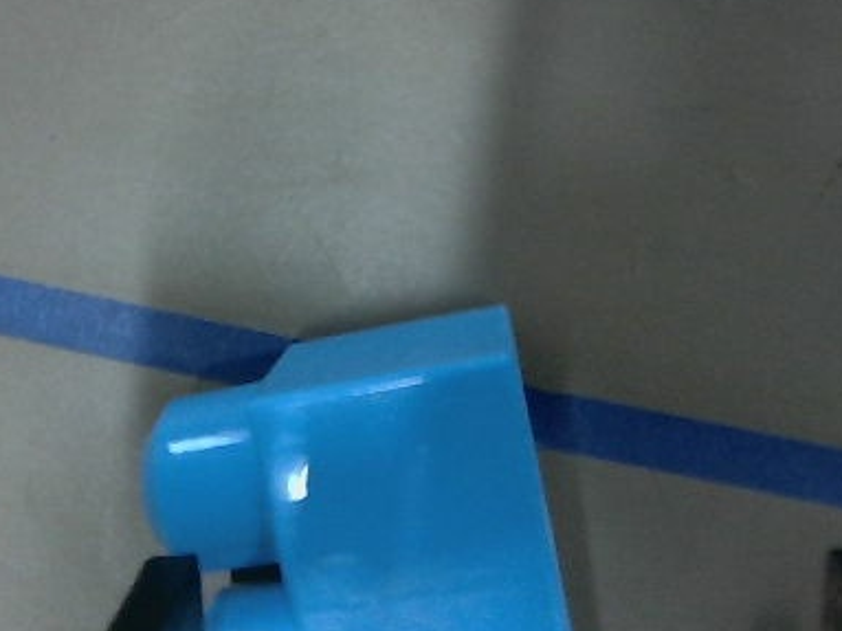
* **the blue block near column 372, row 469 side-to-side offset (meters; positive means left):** +0.02
